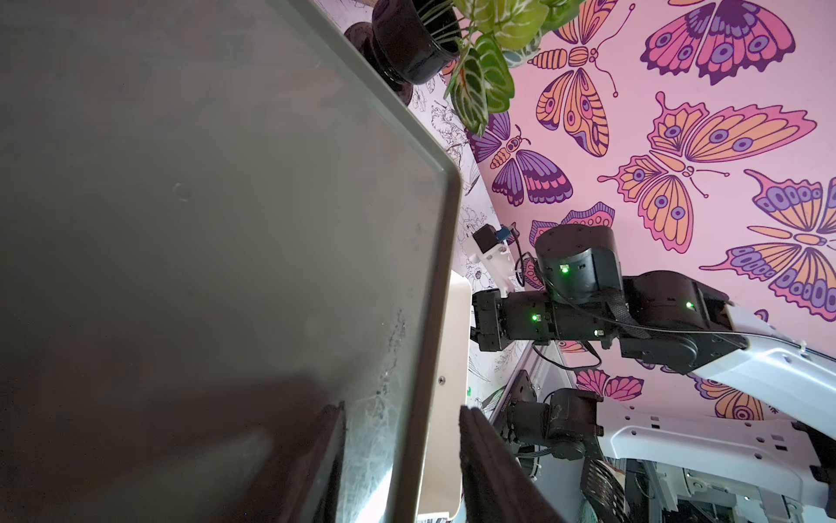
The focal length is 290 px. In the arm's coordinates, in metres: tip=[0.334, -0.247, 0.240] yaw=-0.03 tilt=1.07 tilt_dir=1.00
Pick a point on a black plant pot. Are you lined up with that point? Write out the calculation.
Black plant pot: pixel (396, 44)
Spot straight below the gripper: (366, 416)
Offset right in the image ≈ 0.060 m
Offset up in the image ≈ 0.312 m
Image right, in the arm's axes = (cos(yaw), sin(yaw)) = (cos(-0.03), sin(-0.03)) = (1.000, -0.030)
Image up, in the arm's axes = (-sin(yaw), cos(yaw)) = (0.030, 1.000)
Move = offset right * image right + offset up * image up = 0.060 * (1.000, -0.030) + 0.312 * (0.030, 1.000) = (0.069, 0.310) m
Goal = tip + move = (0.334, -0.247) + (0.069, 0.310) = (0.403, 0.063) m
Distance to move = sqrt(0.069^2 + 0.310^2) = 0.318 m
Lined up (within 0.02 m)? 0.318 >= 0.02, so no
